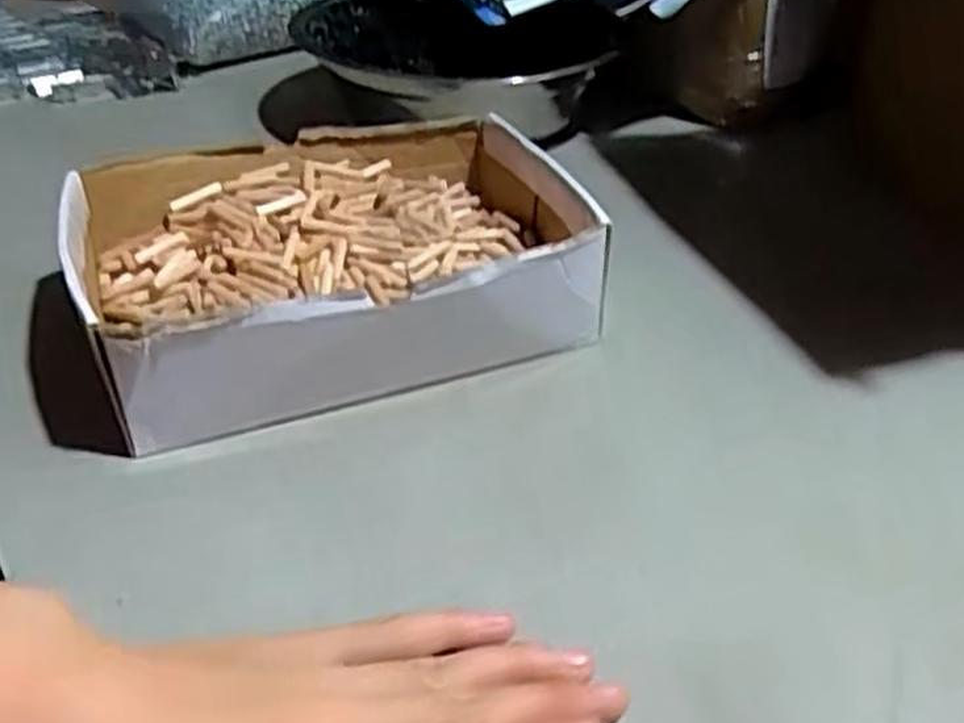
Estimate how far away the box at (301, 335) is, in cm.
48.9
